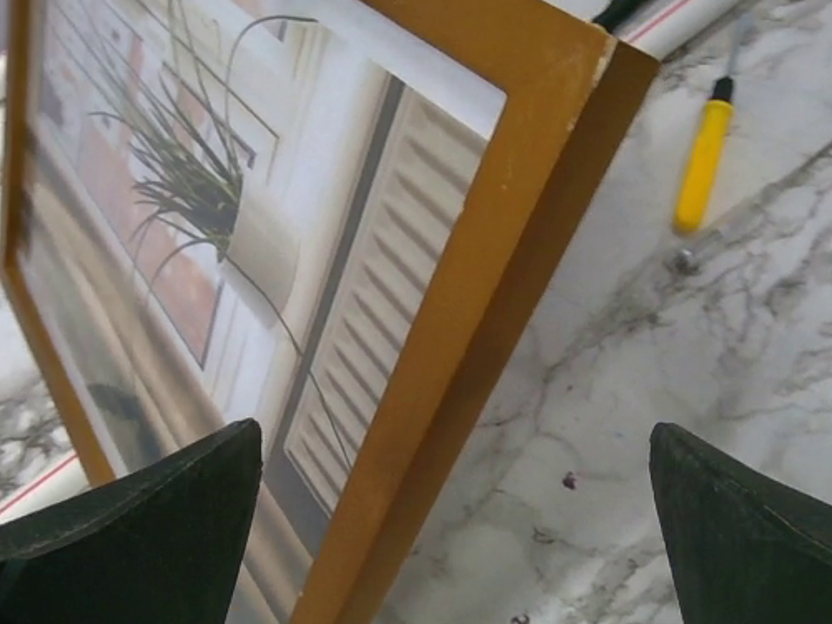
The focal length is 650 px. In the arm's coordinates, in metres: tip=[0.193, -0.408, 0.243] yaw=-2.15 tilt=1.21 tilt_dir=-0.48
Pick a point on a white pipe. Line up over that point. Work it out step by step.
White pipe: at (676, 19)
Going straight down, the gripper lands at: (570, 517)
Gap right in the image: about 0.082 m
Gap up in the image: about 0.295 m
Image right, in the arm's axes = (cos(yaw), sin(yaw)) = (cos(-2.15), sin(-2.15)) = (-0.547, -0.837)
Image up, in the arm's axes = (-sin(yaw), cos(yaw)) = (0.837, -0.547)
Move = gap right * image right + gap up * image up = 0.082 * (-0.547, -0.837) + 0.295 * (0.837, -0.547) = (0.202, -0.230) m
Goal = tip + move = (0.193, -0.408) + (0.202, -0.230) = (0.395, -0.638) m
Distance to move = sqrt(0.202^2 + (-0.230)^2) = 0.306 m
Lined up already (within 0.02 m)? 0.306 >= 0.02, so no
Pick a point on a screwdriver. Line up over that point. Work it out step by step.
Screwdriver: at (703, 165)
Going straight down, the gripper lands at: (570, 517)
Gap right in the image: about 0.088 m
Gap up in the image: about 0.198 m
Image right, in the arm's axes = (cos(yaw), sin(yaw)) = (cos(-2.15), sin(-2.15)) = (-0.547, -0.837)
Image up, in the arm's axes = (-sin(yaw), cos(yaw)) = (0.837, -0.547)
Move = gap right * image right + gap up * image up = 0.088 * (-0.547, -0.837) + 0.198 * (0.837, -0.547) = (0.118, -0.182) m
Goal = tip + move = (0.193, -0.408) + (0.118, -0.182) = (0.311, -0.590) m
Distance to move = sqrt(0.118^2 + (-0.182)^2) = 0.217 m
Lined up already (within 0.02 m)? 0.217 >= 0.02, so no
